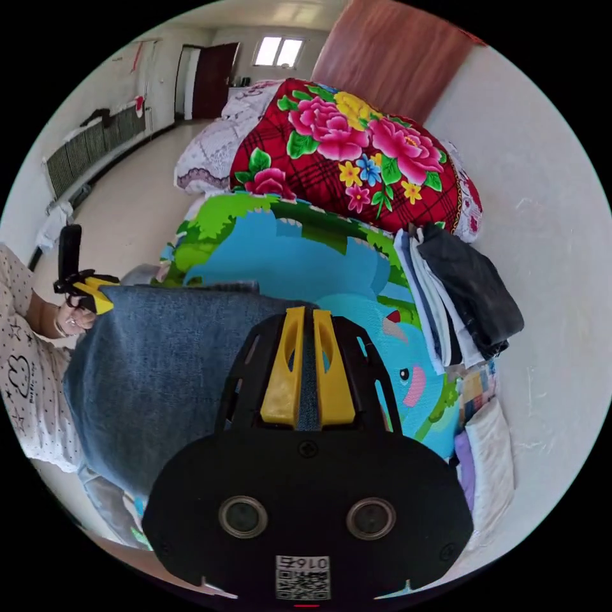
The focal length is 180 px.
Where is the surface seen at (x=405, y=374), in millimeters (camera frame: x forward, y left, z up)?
(322, -202, -130)

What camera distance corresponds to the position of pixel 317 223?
0.41 m

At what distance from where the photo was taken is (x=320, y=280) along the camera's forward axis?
1.144ft

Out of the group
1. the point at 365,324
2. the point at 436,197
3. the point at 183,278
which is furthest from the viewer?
the point at 436,197

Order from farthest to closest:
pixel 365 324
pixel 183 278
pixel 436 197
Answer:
pixel 436 197 > pixel 365 324 > pixel 183 278

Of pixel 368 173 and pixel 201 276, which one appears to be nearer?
pixel 201 276

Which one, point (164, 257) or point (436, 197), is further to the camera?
point (436, 197)

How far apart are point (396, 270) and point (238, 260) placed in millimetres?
392

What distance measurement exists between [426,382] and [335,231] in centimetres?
42.0

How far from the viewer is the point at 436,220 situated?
440 millimetres

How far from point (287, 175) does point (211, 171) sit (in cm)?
18.9

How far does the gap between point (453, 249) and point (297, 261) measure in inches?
15.25

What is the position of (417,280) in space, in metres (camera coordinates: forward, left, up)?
(0.412, -0.286, 0.081)

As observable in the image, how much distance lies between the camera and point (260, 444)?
45 millimetres

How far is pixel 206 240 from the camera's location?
31.4 cm

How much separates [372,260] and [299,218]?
209mm

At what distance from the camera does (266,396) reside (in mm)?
66

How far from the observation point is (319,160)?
1.130 ft

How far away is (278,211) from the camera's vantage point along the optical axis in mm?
388

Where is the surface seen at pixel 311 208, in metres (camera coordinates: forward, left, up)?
(0.424, -0.010, 0.268)

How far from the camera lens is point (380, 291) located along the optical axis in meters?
0.39

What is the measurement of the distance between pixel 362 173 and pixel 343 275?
0.969ft

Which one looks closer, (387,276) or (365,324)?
(365,324)
